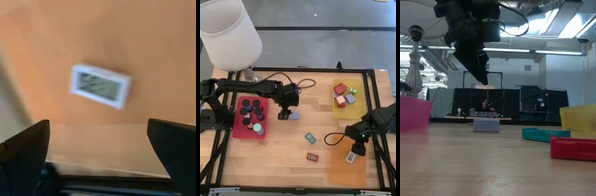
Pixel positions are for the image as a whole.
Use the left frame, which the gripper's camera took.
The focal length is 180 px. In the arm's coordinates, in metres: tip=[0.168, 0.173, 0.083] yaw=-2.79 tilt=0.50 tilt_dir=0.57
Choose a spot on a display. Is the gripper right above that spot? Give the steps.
Display: at (100, 86)
Where the gripper would land: (137, 78)
Offset right in the image ≈ -0.036 m
Offset up in the image ≈ -0.010 m
Image right, in the arm's axes = (cos(yaw), sin(yaw)) = (cos(-2.79), sin(-2.79)) = (-0.939, -0.344)
Image up, in the arm's axes = (-sin(yaw), cos(yaw)) = (0.344, -0.939)
Move = offset right * image right + offset up * image up = -0.036 * (-0.939, -0.344) + (-0.010) * (0.344, -0.939) = (0.030, 0.022) m
Target = tip + move = (0.168, 0.173) + (0.030, 0.022) = (0.198, 0.195) m
Distance to move = sqrt(0.030^2 + 0.022^2) = 0.037 m
Lined up (within 0.02 m)? 0.037 >= 0.02, so no
